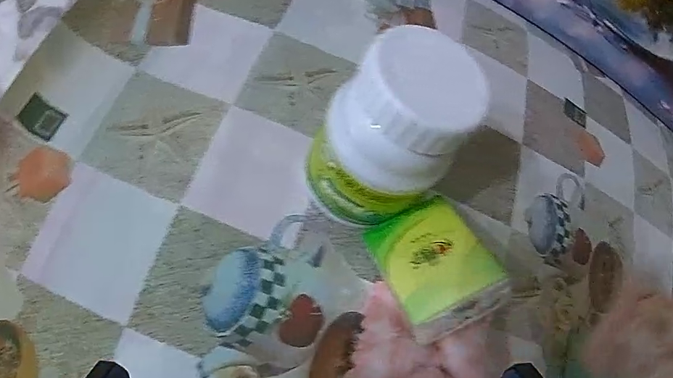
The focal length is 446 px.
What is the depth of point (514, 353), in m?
0.24
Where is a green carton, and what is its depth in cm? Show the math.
Location: (434, 265)
Edges: (391, 290), (484, 244)
Span in pixels = sqrt((484 - 391)^2 + (290 - 244)^2) = 104 px
Physical span ≈ 4.7 cm
Depth = focal length * physical span / span in pixels = 446 * 4.7 / 104 = 20.2 cm
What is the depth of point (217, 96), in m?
0.24
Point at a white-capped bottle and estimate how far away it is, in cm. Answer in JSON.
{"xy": [393, 120], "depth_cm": 14.7}
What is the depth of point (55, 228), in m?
0.20
